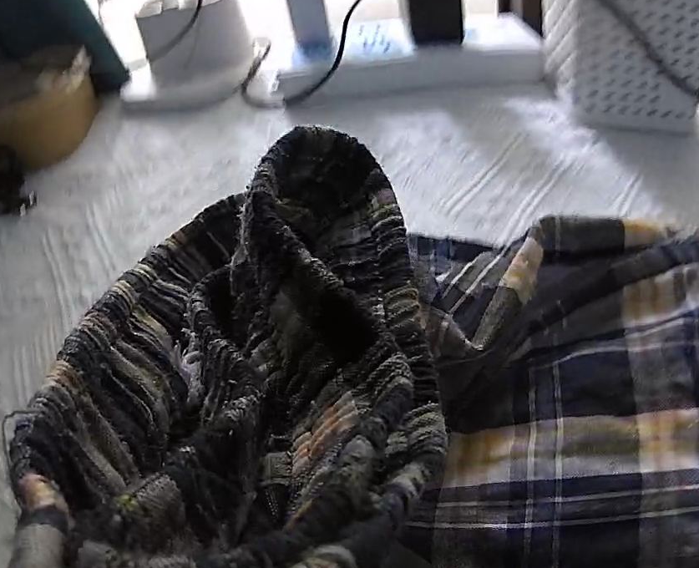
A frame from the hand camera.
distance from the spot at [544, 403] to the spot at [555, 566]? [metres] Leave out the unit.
0.055
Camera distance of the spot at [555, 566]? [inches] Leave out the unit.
4.8
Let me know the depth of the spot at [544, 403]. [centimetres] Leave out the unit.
16.1
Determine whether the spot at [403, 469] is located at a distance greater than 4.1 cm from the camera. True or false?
True.
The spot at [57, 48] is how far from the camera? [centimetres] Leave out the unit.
33.6
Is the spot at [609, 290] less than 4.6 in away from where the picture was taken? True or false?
False.
